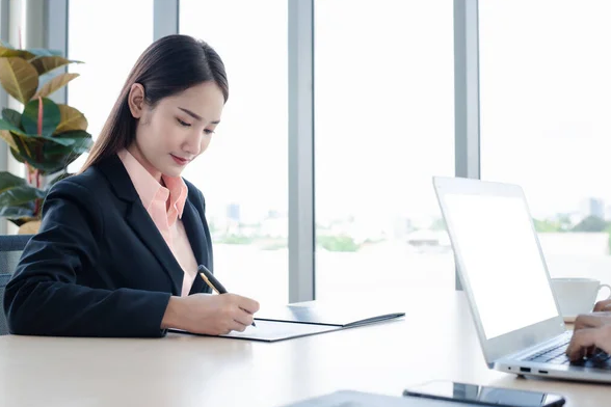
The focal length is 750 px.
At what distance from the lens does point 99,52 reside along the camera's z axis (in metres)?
3.91

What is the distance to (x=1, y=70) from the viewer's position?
10.5 ft

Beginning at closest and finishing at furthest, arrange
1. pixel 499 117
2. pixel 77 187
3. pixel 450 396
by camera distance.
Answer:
pixel 450 396 < pixel 77 187 < pixel 499 117

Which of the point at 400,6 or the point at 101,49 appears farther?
the point at 101,49

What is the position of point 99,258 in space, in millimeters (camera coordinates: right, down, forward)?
(-404, 107, 1460)

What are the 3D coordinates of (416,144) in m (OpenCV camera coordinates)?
(0.42, -0.23, 2.86)

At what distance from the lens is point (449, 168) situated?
9.34 ft

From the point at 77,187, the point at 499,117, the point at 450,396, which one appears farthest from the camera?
the point at 499,117

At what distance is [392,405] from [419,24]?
239 centimetres

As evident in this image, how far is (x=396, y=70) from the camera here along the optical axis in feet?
9.51

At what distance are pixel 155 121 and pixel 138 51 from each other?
2.33m

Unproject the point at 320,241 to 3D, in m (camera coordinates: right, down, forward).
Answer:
(0.06, 0.16, 3.14)

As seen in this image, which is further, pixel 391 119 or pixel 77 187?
pixel 391 119

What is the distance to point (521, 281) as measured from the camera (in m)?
1.15

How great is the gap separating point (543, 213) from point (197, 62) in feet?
4.79

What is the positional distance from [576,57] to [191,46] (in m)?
1.49

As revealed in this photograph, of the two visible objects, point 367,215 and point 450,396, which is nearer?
point 450,396

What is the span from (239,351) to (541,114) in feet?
6.07

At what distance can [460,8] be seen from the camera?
110 inches

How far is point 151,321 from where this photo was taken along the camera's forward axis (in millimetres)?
1194

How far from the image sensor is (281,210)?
3197mm

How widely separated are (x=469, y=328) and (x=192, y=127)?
718mm

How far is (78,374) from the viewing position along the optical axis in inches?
35.1
